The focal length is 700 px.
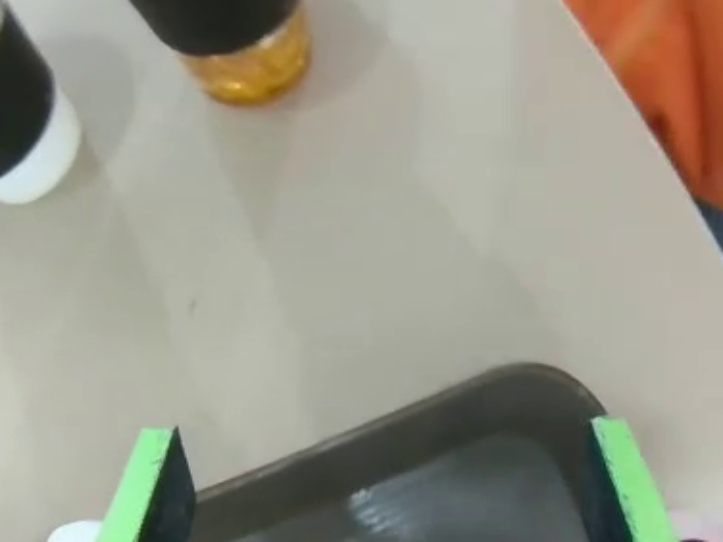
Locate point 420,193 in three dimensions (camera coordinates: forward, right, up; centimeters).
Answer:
(28.5, 2.4, 3.2)

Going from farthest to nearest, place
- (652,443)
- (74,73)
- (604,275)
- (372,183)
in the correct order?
(74,73) → (372,183) → (604,275) → (652,443)

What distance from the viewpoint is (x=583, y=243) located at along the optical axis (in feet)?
0.889

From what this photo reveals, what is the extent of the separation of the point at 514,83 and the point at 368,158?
74 millimetres

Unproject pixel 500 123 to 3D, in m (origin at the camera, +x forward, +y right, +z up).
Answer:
(0.290, 0.059, 0.063)

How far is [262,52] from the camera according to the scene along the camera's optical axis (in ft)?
0.883

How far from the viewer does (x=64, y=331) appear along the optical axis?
0.937ft

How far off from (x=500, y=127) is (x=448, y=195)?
0.039 metres

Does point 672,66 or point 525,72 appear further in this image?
point 672,66

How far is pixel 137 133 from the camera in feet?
1.018

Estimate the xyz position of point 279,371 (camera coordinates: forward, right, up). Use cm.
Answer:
(27.0, -3.2, -3.9)

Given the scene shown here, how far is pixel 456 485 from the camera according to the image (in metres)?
0.246

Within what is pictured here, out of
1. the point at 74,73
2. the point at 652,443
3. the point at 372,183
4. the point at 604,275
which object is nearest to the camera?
the point at 652,443

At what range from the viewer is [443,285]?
0.272 m

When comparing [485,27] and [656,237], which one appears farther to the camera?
[485,27]

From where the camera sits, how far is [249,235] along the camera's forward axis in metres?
0.288

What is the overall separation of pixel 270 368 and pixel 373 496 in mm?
64

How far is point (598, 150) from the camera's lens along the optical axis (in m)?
0.282

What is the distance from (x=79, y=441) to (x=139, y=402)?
3.2 centimetres

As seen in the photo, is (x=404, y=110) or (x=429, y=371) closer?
(x=429, y=371)

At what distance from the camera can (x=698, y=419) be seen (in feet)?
0.801

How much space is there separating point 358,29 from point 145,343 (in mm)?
171

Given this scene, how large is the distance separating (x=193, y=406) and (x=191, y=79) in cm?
15.1
